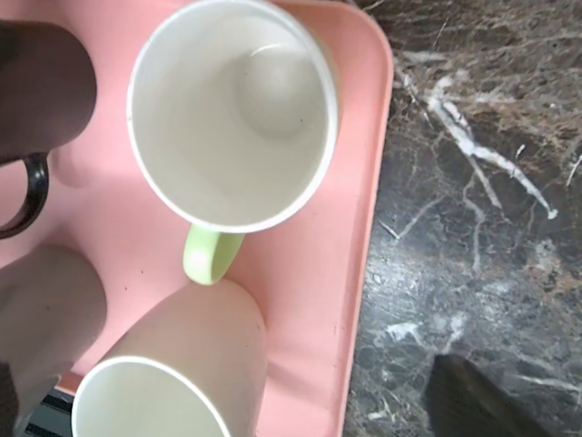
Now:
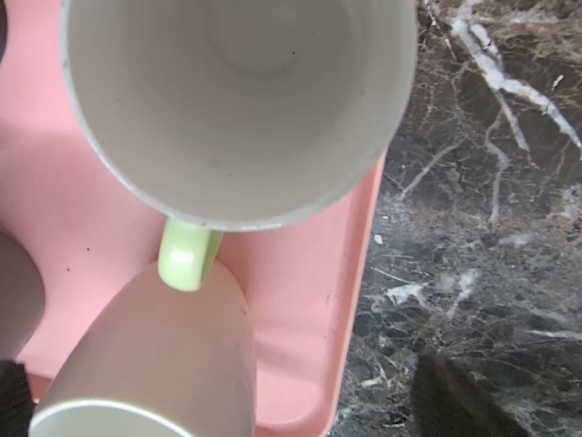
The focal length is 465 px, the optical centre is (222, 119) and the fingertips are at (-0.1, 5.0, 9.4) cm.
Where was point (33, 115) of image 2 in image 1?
[108, 162]
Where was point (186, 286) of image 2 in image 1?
[203, 280]
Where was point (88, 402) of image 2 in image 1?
[136, 359]
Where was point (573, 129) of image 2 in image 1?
[538, 191]
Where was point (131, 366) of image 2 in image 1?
[169, 341]
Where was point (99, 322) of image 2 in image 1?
[147, 315]
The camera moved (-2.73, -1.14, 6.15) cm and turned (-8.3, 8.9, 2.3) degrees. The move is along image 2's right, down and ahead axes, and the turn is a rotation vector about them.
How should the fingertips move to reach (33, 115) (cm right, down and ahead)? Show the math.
In image 1: (108, 162)
Lens distortion: small, but non-square pixels can throw off triangulation
Depth ≈ 23.4 cm
Right of the camera = (x − centre x) × depth / focal length = (33 − 222) × 23.4 / 465 = -9.5 cm
Down from the camera = (y − centre y) × depth / focal length = (115 − 119) × 23.4 / 465 = -0.2 cm
From the fingertips = (right, down, depth) − fingertips = (-9.5, -0.2, 23.4) − (-0.1, 5.0, 9.4) = (-9.4, -5.2, 14.0) cm
Between the fingers? no
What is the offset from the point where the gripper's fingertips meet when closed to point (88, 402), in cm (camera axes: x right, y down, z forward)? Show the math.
In image 1: (136, 359)
Lens distortion: small
Without the rotation = (136, 359) rotated by (8.3, -8.9, -2.3) degrees = (75, 291)
Parallax in y = 291 − 402 = -111 px
Pixels from centre = 291 − 119 = 172 px
Depth = (focal length × move down − pixels from centre × move ahead) / parallax = (465 × (-1.14) − 172 × 6.15) / (-111) = (-530.1 − 1057.8) / (-111) = -1587.9 / (-111) = 14.3 cm
Right of the camera ≈ -4.2 cm
Down from the camera ≈ 8.2 cm
From the fingertips = (right, down, depth) − fingertips = (-4.2, 8.2, 14.3) − (-0.1, 5.0, 9.4) = (-4.1, 3.2, 4.9) cm
Between the fingers? no
